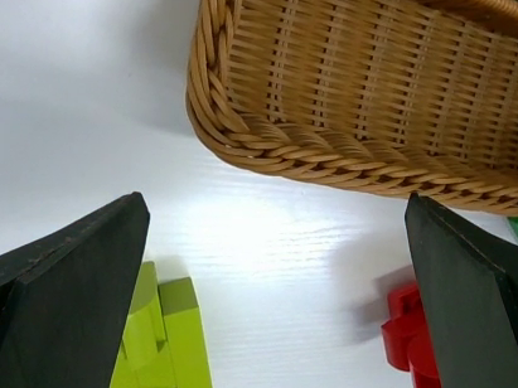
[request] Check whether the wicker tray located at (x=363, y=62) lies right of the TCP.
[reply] Yes.
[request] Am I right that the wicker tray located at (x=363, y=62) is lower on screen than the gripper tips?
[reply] No.
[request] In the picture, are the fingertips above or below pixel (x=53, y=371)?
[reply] Above.
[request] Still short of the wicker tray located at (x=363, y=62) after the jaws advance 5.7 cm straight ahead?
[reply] Yes.
